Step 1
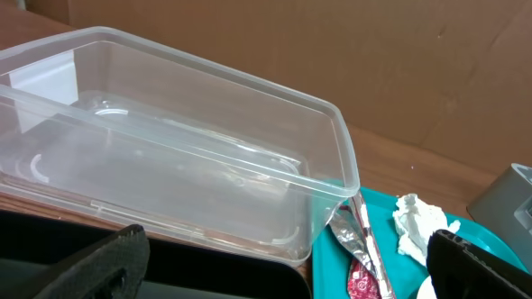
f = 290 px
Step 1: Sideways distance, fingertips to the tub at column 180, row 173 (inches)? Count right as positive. -3.6
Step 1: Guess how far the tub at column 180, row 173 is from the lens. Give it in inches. 9.8
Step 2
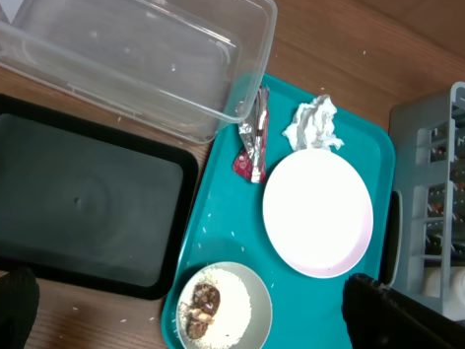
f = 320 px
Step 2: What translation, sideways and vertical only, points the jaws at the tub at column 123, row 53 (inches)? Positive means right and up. [-3.8, 0.9]
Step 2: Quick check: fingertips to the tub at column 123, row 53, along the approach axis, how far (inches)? 16.0
